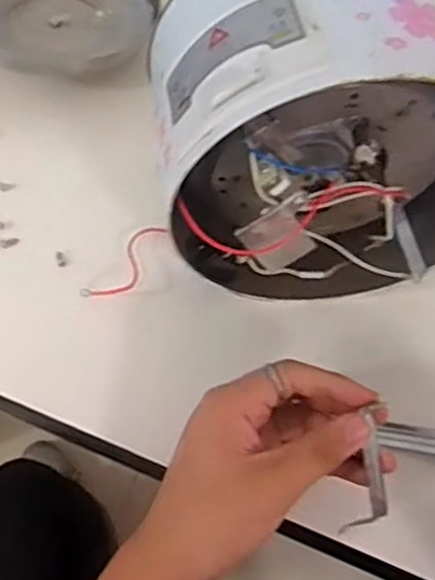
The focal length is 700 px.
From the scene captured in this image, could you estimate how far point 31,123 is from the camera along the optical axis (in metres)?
0.565

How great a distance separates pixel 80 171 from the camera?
54.5 cm

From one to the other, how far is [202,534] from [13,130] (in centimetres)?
35.7

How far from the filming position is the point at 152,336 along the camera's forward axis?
1.616 ft

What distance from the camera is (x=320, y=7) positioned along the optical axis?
1.179 ft

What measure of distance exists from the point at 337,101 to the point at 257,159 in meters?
0.058

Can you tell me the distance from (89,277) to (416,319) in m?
0.232

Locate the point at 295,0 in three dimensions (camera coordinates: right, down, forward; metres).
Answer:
(0.041, -0.156, 0.366)

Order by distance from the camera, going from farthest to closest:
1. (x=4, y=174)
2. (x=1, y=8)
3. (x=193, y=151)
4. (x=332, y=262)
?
(x=1, y=8)
(x=4, y=174)
(x=332, y=262)
(x=193, y=151)

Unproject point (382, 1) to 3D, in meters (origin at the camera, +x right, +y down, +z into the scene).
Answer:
(0.087, -0.154, 0.368)

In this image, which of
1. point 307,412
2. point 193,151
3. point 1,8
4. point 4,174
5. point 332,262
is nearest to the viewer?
point 193,151

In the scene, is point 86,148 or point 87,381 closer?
point 87,381

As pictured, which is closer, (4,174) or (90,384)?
(90,384)

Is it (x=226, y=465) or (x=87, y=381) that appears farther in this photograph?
(x=87, y=381)

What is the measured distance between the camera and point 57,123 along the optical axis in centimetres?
56.6

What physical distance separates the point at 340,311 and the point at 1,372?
24.4cm

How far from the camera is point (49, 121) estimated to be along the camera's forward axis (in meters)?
0.567

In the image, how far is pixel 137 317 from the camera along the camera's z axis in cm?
49.5

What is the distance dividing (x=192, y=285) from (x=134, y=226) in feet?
0.213

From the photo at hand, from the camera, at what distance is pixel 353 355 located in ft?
1.617

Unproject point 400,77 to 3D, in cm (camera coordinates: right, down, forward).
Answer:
(8.8, -10.4, 33.9)

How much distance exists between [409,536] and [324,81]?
0.273 metres

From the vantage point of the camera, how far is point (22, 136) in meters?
0.559
